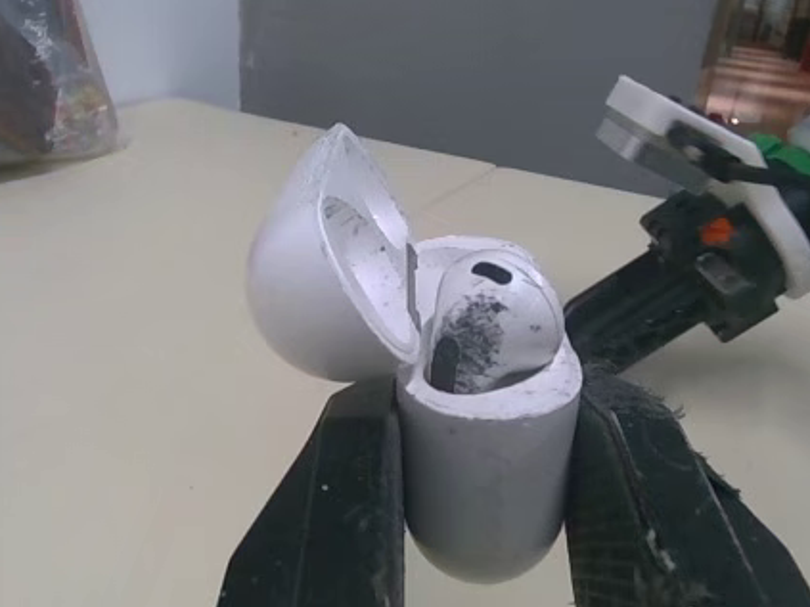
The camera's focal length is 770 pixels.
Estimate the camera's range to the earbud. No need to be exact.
8 centimeters.
